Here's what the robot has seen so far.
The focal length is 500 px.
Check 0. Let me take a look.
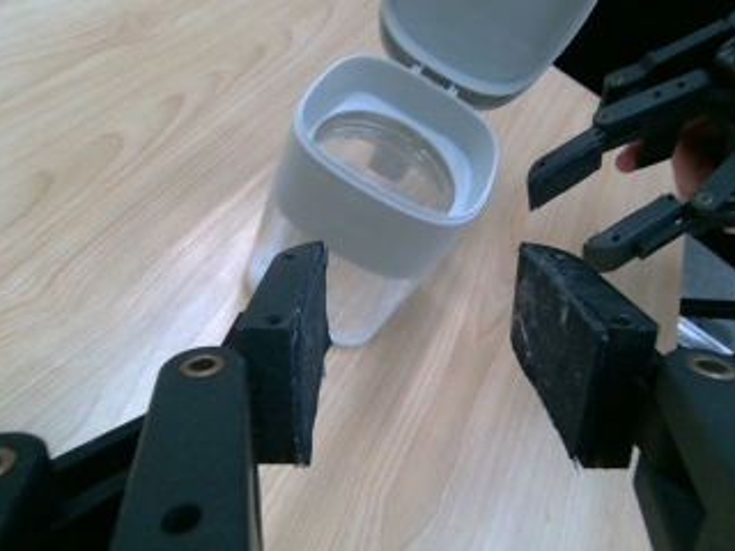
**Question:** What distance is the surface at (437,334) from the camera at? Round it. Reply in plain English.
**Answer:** Around 11 inches.

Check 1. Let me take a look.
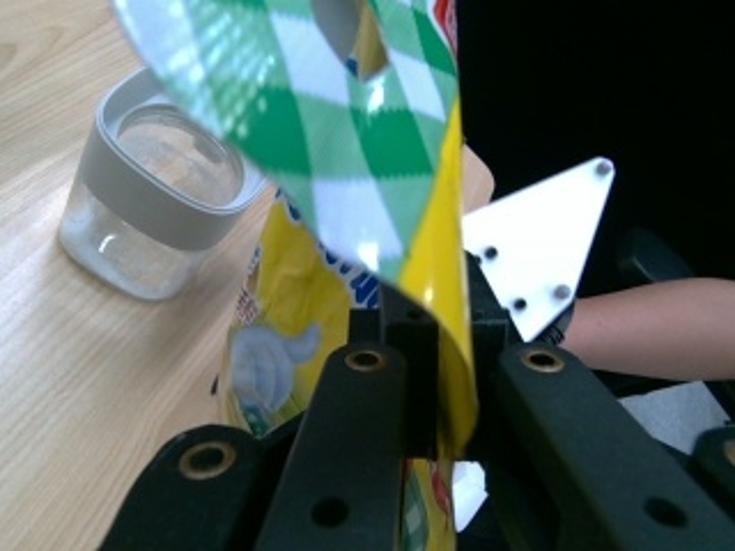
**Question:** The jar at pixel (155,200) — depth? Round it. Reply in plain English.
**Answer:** Somewhere near 8 inches.

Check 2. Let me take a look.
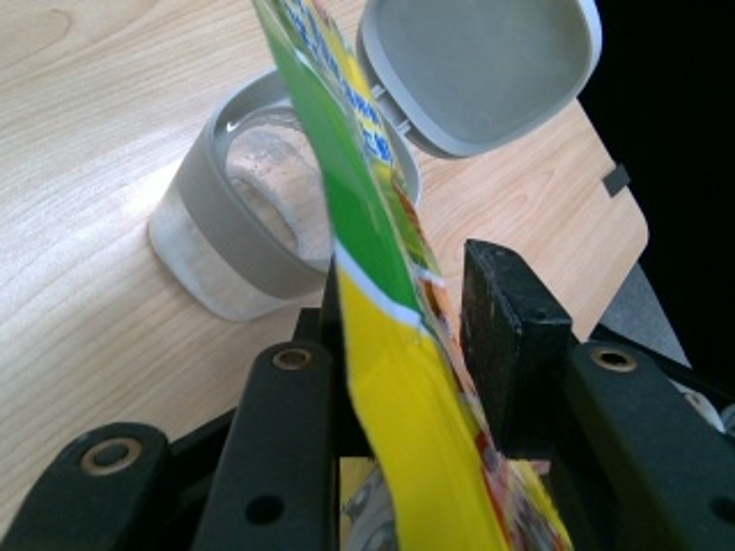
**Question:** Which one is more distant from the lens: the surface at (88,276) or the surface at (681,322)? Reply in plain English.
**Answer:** The surface at (681,322) sits farther back.

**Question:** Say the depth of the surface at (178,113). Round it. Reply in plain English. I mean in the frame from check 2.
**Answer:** The camera is 10 inches from the surface at (178,113).

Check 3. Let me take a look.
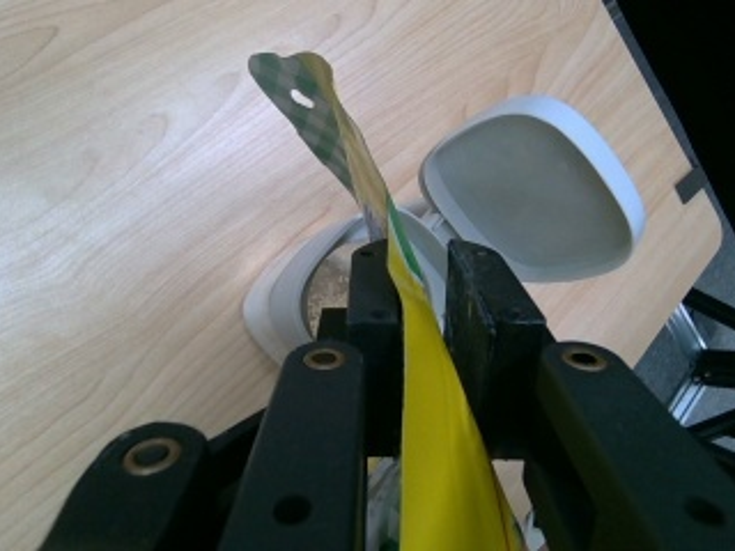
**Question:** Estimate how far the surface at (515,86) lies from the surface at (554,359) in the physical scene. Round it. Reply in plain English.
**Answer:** Looks like 14 inches.

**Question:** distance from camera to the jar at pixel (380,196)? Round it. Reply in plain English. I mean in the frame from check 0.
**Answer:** It's about 6 inches away.

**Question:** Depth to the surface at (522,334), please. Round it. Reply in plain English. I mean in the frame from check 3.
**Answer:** That's 3 inches.

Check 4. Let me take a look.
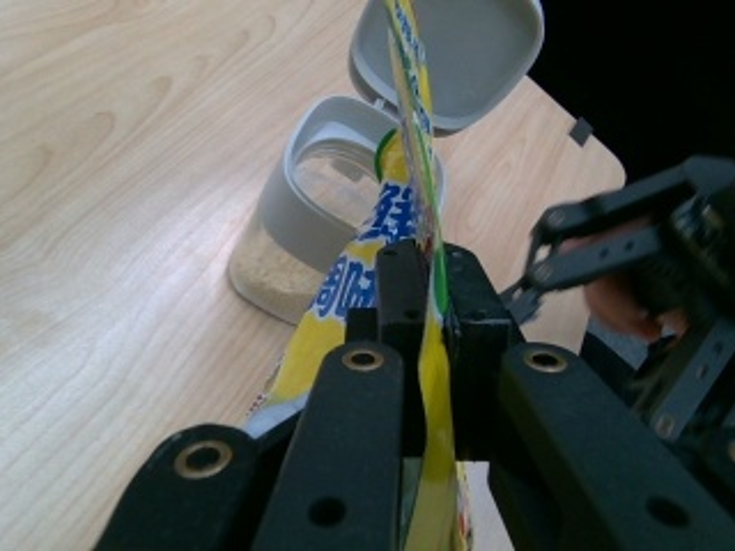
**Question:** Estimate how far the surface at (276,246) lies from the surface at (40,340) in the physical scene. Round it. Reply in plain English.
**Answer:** Just about 5 inches.

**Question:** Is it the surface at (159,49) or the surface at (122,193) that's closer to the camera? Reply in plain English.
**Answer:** The surface at (122,193) sits closer.

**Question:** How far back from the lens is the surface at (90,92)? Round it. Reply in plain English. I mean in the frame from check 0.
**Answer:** Around 11 inches.

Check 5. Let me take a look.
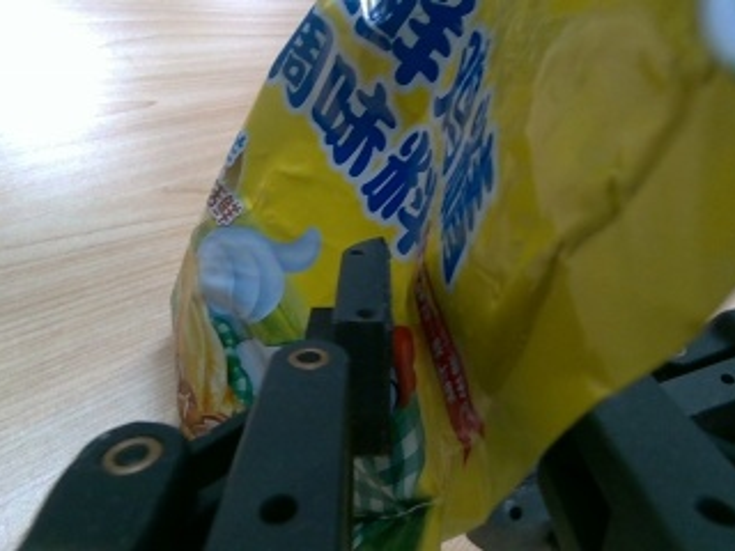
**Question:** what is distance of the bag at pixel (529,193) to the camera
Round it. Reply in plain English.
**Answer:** 2 inches.

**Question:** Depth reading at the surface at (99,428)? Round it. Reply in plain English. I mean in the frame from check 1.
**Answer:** 10 inches or so.

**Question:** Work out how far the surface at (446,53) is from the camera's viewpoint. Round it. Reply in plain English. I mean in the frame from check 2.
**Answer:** 7 inches from the camera.

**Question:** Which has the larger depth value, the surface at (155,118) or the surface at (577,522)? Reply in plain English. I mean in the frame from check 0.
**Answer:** I'd go with the surface at (155,118).

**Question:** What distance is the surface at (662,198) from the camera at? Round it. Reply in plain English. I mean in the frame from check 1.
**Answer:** It's 40 inches away.

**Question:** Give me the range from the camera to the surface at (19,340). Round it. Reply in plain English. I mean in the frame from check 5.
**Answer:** The depth is 6 inches.

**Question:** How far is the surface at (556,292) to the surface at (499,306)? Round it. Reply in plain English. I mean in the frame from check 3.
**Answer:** Just about 13 inches.

